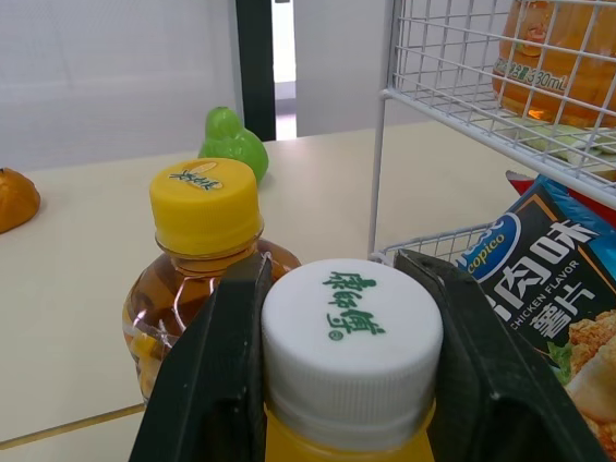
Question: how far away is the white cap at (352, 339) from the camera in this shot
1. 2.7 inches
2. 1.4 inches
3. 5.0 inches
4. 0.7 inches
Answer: 1. 2.7 inches

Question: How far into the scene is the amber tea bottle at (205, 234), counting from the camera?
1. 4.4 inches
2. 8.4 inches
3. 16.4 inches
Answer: 1. 4.4 inches

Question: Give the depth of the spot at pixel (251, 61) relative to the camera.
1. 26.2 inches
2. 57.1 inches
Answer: 1. 26.2 inches

